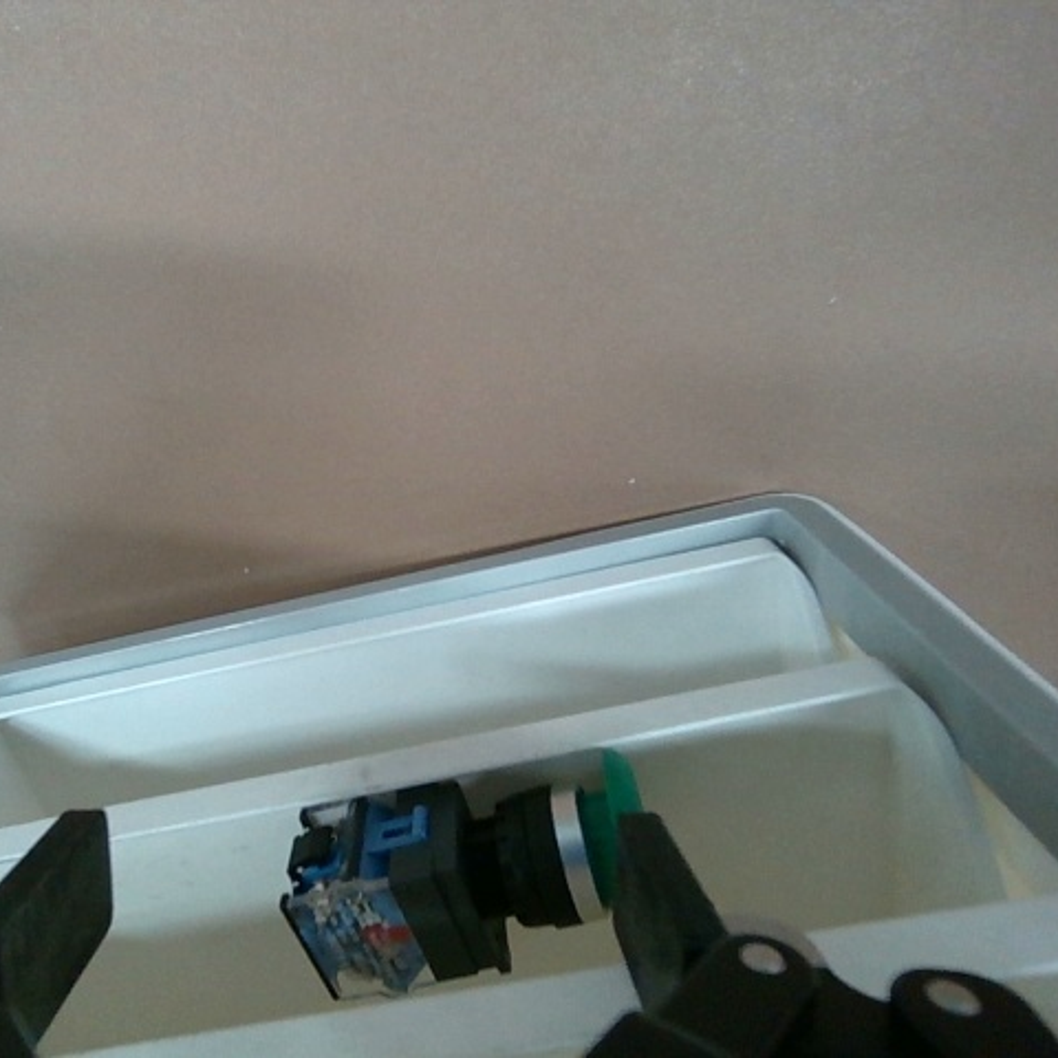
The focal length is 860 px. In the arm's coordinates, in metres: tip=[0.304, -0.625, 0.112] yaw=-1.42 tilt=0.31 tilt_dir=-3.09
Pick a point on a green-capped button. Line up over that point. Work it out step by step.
Green-capped button: pixel (452, 880)
Where the gripper would land: (370, 782)
Error right in the picture: about 0.018 m
Error up in the picture: about -0.006 m
Picture right, in the arm's axes = (cos(yaw), sin(yaw)) = (cos(-1.42), sin(-1.42)) = (0.150, -0.989)
Picture up, in the arm's axes = (-sin(yaw), cos(yaw)) = (0.989, 0.150)
Move = error right * picture right + error up * picture up = 0.018 * (0.150, -0.989) + (-0.006) * (0.989, 0.150) = (-0.003, -0.019) m
Goal = tip + move = (0.304, -0.625) + (-0.003, -0.019) = (0.301, -0.644) m
Distance to move = sqrt((-0.003)^2 + (-0.019)^2) = 0.019 m
Lined up to begin with (within 0.02 m)? 0.019 < 0.02, so yes
